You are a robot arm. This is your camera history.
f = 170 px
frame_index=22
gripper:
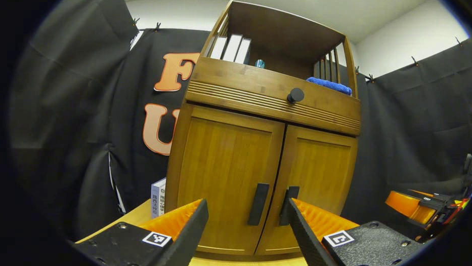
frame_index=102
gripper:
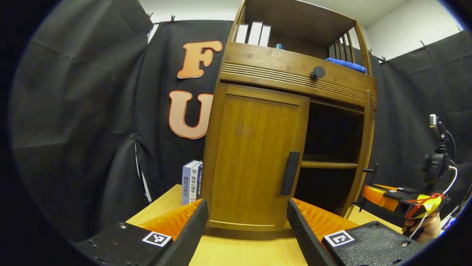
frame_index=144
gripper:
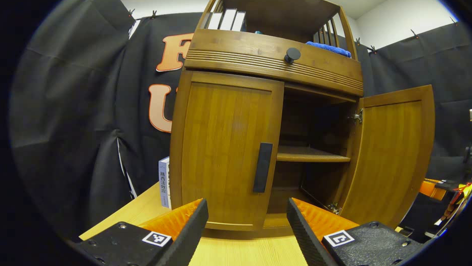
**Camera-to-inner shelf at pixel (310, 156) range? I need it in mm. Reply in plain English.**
The depth is 479 millimeters.

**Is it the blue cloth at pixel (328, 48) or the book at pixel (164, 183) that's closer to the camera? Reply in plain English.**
I'd say the blue cloth.

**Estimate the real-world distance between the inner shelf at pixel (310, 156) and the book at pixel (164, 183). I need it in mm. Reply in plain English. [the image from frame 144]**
I get 585 millimeters.

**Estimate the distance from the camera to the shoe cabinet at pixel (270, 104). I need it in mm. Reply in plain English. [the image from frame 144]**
It's about 408 millimeters away.

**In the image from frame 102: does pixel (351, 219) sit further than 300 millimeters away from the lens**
yes

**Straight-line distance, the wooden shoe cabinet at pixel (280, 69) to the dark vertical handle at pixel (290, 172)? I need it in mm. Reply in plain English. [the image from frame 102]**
It's about 344 millimeters.

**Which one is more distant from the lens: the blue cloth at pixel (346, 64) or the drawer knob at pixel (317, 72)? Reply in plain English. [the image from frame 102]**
The blue cloth, it's more distant.

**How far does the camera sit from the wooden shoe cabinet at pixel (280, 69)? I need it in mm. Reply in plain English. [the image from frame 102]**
Roughly 435 millimeters.

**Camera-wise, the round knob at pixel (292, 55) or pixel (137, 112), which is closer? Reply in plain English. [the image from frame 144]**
The nearer one is the round knob at pixel (292, 55).

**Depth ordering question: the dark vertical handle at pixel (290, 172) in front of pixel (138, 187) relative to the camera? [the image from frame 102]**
yes

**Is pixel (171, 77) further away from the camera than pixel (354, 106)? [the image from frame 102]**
yes

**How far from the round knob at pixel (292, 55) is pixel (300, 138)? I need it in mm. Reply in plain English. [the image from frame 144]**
Just about 543 millimeters.

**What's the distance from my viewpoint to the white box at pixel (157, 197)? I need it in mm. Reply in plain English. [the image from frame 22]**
Roughly 573 millimeters from the viewpoint.

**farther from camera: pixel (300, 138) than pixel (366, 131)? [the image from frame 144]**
yes

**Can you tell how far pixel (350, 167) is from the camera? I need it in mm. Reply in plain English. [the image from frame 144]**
Roughly 431 millimeters.

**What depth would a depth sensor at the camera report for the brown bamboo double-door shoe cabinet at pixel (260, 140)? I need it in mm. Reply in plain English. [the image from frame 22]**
It's about 419 millimeters away.

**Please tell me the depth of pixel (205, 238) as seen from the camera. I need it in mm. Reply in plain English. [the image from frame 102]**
It's 495 millimeters away.

